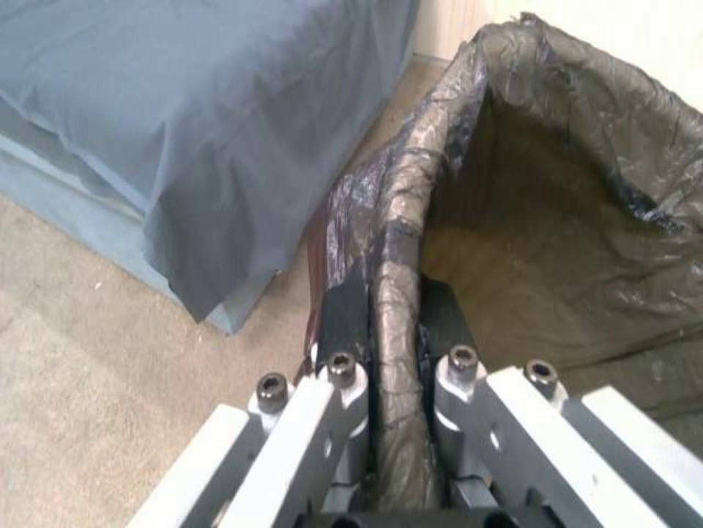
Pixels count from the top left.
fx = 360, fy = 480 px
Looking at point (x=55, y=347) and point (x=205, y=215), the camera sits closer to point (x=205, y=215).
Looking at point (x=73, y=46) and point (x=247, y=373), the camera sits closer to point (x=73, y=46).
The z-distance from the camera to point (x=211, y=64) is 348 millimetres.
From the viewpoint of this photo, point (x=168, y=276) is 348 millimetres away.
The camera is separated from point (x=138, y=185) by 342 millimetres.
